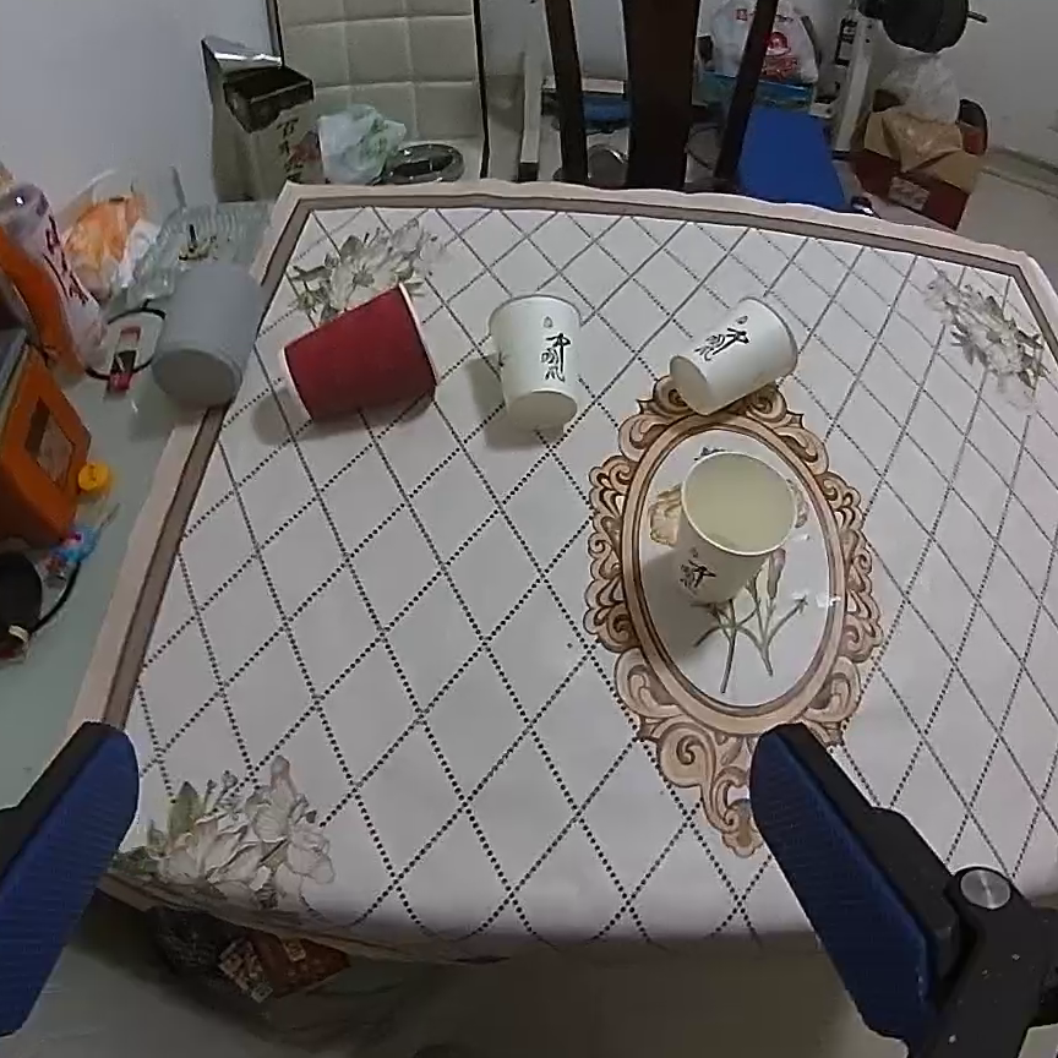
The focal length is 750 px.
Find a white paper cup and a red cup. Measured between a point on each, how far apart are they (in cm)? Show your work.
White paper cup: at (532, 332), depth ≈ 55.9 cm
Red cup: at (369, 354), depth ≈ 55.9 cm
Offset in the image plane ≈ 12.4 cm
Depth offset = 55.9 - 55.9 = 0.0 cm
Distance = √(offset in the image plane² + depth offset²) = √(12.4² + 0.0²) = 12.4 cm
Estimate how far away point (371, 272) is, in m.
0.711
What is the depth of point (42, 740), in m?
0.475
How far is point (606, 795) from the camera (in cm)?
42.7
